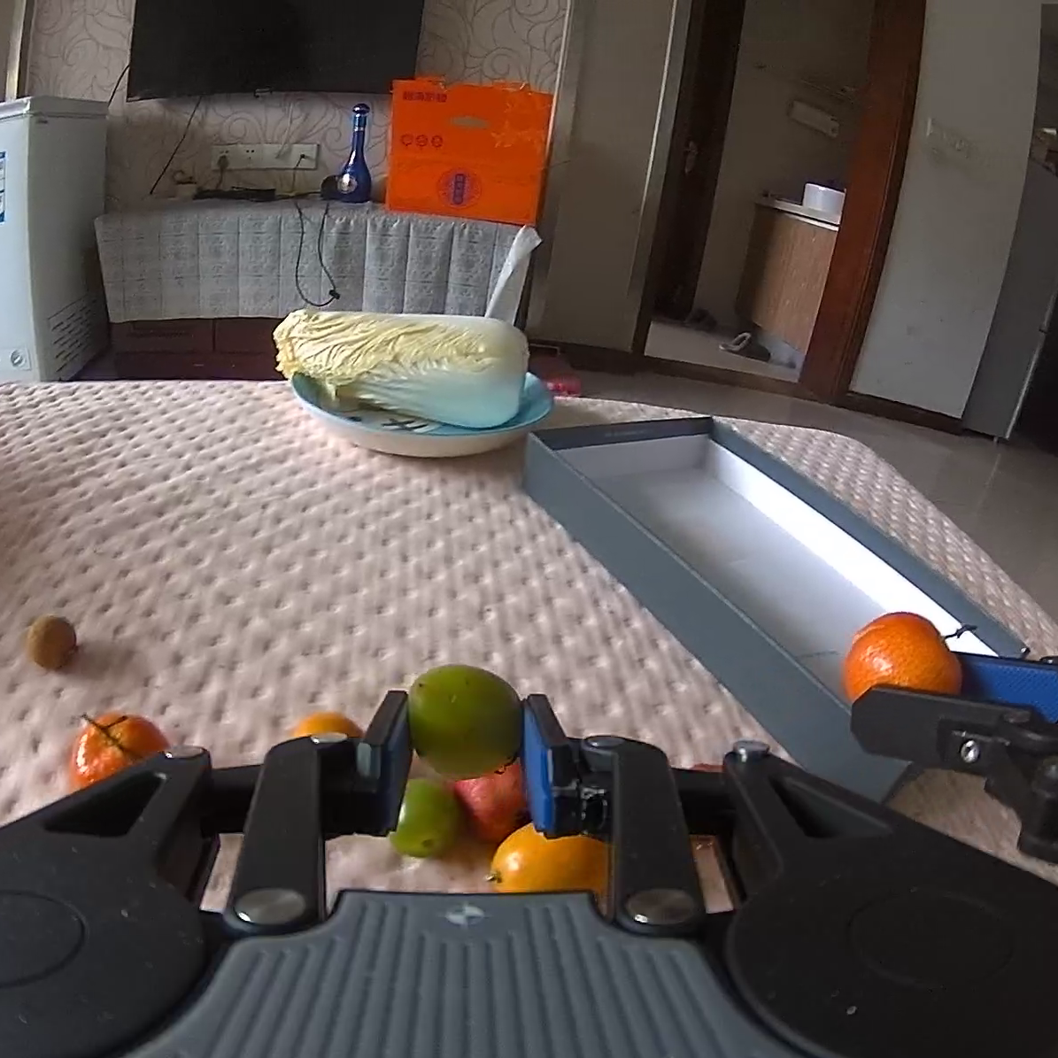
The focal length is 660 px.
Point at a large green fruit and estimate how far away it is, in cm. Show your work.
Pixel: (467, 725)
Edge pixels: (465, 666), (465, 778)
Size in pixels = 778 - 666 = 112 px
Physical size: about 2.6 cm
Distance = focal length * physical size / size in pixels = 660 * 2.6 / 112 = 15.3 cm
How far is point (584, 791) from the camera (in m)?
0.104
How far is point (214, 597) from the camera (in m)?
0.316
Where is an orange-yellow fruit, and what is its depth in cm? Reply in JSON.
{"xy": [899, 649], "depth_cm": 15.0}
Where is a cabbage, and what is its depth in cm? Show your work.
Pixel: (451, 369)
Edge pixels: (398, 411), (401, 315)
Size in pixels = sqrt((401 - 398)^2 + (411 - 315)^2) = 96 px
Physical size: about 7.3 cm
Distance = focal length * physical size / size in pixels = 660 * 7.3 / 96 = 50.2 cm
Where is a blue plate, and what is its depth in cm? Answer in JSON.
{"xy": [373, 429], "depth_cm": 42.8}
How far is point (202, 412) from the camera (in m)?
0.493
